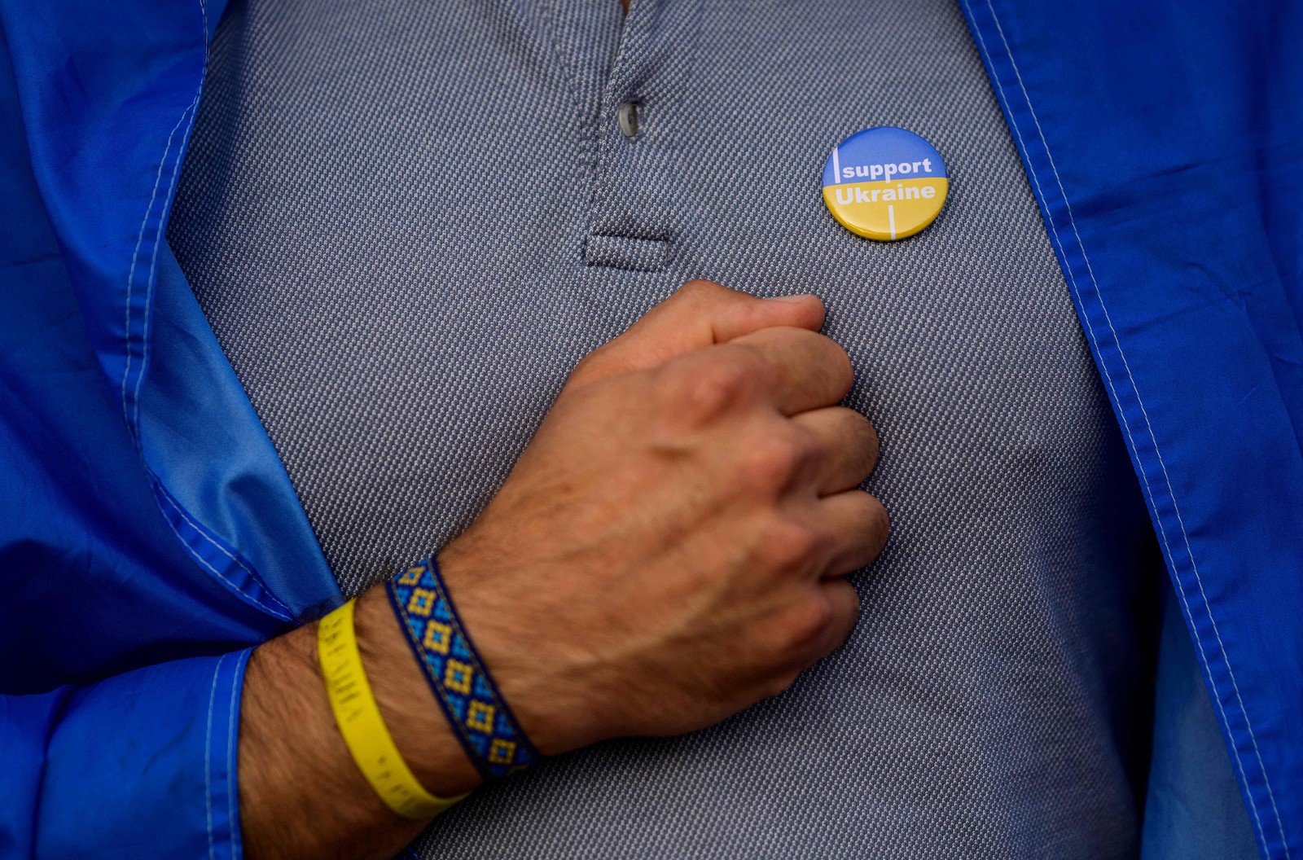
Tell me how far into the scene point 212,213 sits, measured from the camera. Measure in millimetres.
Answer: 428 mm
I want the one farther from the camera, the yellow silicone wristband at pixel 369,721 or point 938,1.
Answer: Point 938,1
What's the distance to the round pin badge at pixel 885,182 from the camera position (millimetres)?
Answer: 415 mm
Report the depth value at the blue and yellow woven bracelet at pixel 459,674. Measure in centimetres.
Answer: 37.3 cm
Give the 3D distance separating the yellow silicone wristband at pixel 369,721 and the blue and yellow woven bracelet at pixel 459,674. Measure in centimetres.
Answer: 2.9 cm
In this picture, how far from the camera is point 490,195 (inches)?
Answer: 16.7 in
